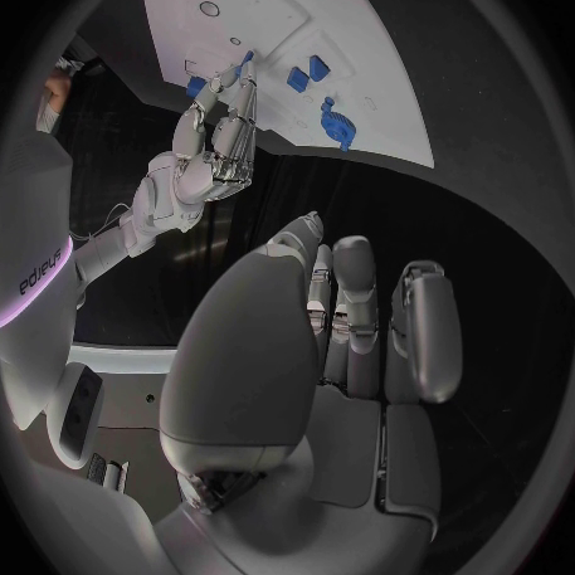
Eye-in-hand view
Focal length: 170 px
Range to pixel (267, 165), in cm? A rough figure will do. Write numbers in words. one hundred eight centimetres
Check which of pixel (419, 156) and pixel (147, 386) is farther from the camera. pixel (147, 386)
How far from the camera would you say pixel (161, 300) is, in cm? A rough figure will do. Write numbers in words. one hundred thirteen centimetres
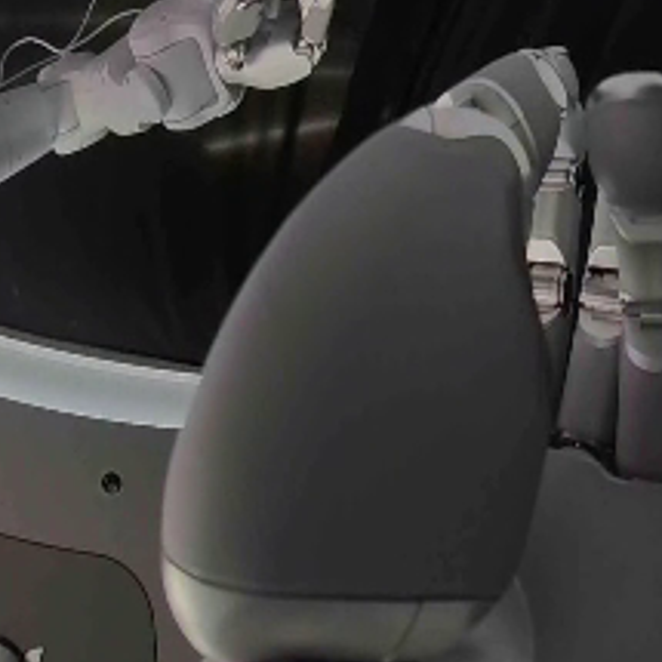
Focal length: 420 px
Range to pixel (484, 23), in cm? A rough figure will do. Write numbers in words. eighty-five centimetres
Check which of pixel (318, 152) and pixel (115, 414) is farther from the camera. pixel (115, 414)
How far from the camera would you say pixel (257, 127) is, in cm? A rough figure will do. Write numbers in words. one hundred seventeen centimetres
